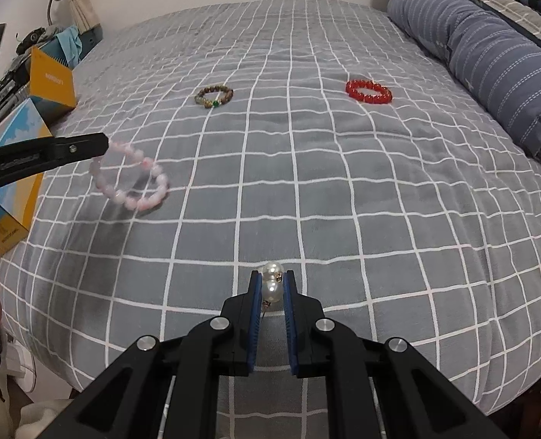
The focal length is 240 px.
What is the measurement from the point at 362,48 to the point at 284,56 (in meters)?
0.24

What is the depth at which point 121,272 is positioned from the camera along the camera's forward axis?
0.16 metres

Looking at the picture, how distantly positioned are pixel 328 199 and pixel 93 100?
0.57m

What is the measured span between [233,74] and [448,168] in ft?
1.18

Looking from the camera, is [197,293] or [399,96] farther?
[399,96]

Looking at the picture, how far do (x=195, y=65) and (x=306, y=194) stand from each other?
0.42m

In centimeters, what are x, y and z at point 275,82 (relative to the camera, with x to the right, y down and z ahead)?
(0.7, -20.8, 31.6)

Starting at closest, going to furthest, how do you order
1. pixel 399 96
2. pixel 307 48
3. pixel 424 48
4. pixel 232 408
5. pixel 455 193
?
pixel 232 408 → pixel 455 193 → pixel 399 96 → pixel 307 48 → pixel 424 48

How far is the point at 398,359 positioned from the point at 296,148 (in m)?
0.21

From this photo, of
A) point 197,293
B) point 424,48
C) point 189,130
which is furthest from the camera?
point 424,48

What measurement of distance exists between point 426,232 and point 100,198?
0.33 m

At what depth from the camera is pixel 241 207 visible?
0.639ft

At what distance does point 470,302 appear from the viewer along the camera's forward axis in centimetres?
13.3

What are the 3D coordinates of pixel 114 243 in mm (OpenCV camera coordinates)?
(-140, 22, 178)

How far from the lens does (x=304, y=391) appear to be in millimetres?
119

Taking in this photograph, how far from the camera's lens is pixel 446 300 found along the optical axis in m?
0.14

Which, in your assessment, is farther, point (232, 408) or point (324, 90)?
point (324, 90)

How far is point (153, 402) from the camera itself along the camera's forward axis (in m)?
0.04

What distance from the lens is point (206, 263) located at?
168mm

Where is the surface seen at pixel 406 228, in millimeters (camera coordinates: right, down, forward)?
(116, 8, 178)

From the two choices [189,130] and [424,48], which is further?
[424,48]

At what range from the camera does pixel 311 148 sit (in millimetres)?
228

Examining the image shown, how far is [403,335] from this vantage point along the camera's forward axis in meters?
0.13
